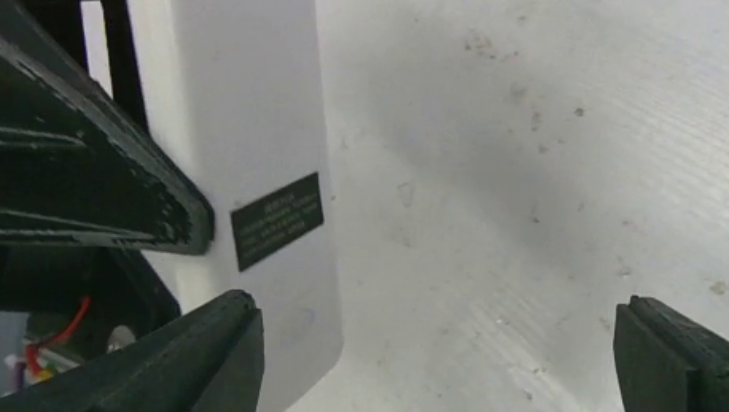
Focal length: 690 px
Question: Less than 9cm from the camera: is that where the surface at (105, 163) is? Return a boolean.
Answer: False

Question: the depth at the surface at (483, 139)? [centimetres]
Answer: 32.0

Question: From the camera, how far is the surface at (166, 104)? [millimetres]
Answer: 166

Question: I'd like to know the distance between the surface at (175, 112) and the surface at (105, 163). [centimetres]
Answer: 2.1

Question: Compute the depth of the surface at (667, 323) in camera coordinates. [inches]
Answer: 4.6

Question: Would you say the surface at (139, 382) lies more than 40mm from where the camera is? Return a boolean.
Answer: True

